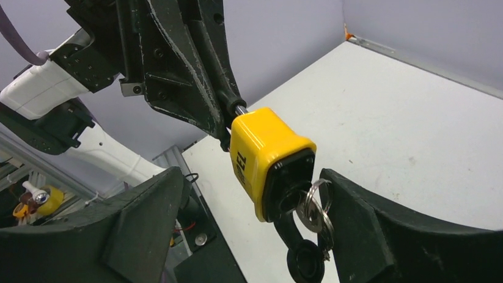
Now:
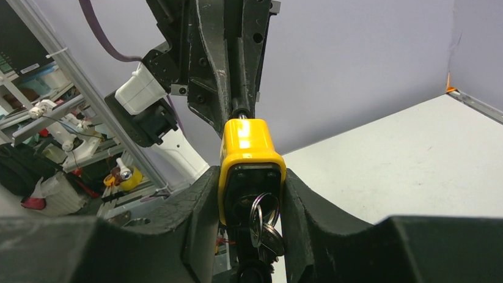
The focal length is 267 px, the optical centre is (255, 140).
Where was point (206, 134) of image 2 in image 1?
[127, 128]
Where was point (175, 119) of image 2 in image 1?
[88, 114]
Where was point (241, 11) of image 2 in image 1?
moved
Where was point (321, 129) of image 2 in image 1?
[246, 96]
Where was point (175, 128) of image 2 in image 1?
[92, 125]
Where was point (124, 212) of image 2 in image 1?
hidden
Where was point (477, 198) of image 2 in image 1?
[387, 123]
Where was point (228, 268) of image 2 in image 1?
[189, 255]
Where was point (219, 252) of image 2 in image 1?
[176, 243]
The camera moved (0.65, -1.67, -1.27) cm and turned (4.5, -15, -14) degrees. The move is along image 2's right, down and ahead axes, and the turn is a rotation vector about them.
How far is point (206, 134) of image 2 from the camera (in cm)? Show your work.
Same point in image 1: (127, 128)
Lens distortion: small
Without the rotation = (127, 128) rotated by (-4.5, 15, 14) degrees = (208, 129)
Shift in y = 129 - 134 = -5 px, too small to triangulate
Depth: about 86.2 cm
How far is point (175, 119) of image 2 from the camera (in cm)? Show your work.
Same point in image 1: (88, 114)
Lens distortion: small
Without the rotation = (88, 114) rotated by (-4.5, 15, 14) degrees = (181, 110)
Shift in y = 110 - 119 = -9 px, too small to triangulate
Depth: about 55.5 cm
